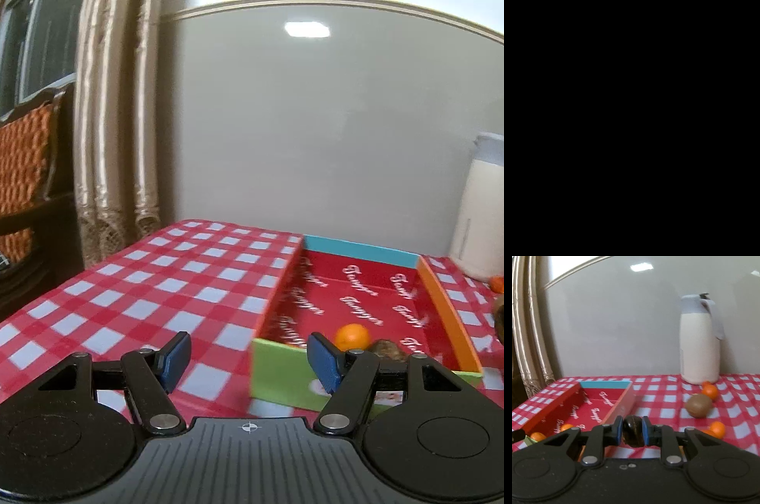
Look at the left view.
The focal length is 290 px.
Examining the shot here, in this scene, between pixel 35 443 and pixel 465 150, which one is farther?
pixel 465 150

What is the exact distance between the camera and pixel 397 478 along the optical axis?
0.04 metres

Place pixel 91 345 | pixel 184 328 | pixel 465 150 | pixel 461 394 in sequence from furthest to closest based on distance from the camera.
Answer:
pixel 465 150
pixel 184 328
pixel 91 345
pixel 461 394

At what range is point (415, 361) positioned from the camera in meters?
0.09

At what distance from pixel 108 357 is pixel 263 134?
20.94 inches

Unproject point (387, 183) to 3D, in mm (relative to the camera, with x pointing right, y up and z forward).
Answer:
(280, 145, 545)

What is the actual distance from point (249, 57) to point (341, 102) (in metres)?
0.23

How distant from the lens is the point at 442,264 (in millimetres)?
470

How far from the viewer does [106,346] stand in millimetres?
240

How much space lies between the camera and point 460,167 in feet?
1.56

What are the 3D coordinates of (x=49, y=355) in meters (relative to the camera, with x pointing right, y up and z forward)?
(-0.192, -0.095, 0.213)

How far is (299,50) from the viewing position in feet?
1.67

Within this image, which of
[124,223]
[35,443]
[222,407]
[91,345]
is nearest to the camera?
[35,443]

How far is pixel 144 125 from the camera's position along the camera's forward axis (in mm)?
590

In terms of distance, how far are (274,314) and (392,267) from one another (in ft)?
0.68

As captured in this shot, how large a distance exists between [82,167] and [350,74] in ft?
2.03

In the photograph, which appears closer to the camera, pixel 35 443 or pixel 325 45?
pixel 35 443

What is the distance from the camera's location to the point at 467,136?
44.9 centimetres

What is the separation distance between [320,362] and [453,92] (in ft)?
2.07

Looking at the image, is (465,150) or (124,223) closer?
(465,150)

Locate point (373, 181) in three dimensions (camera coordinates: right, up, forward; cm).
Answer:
(25.0, 14.7, 55.5)

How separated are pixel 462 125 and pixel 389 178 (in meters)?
0.21

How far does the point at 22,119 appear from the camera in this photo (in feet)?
2.11
